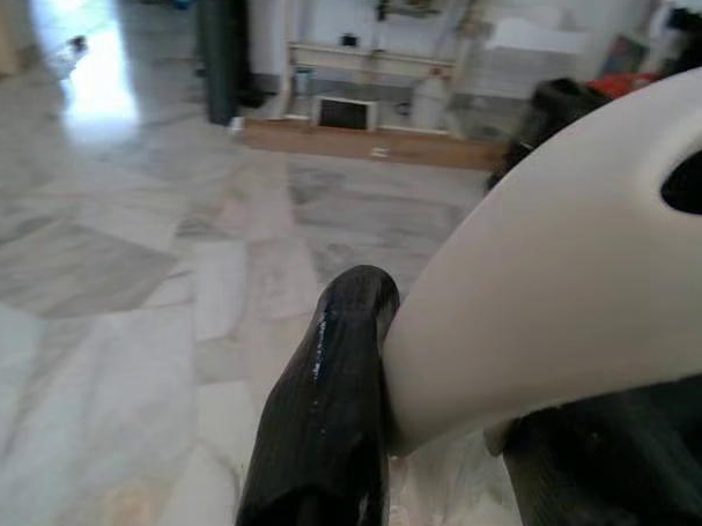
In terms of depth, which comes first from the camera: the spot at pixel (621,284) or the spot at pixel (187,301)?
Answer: spot at pixel (621,284)
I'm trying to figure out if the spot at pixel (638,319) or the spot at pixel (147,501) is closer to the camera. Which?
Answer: spot at pixel (638,319)
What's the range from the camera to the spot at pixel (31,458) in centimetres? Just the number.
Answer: 79.6
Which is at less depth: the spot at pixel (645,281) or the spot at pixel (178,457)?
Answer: spot at pixel (645,281)
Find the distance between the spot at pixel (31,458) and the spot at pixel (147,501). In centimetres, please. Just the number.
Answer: 21.9
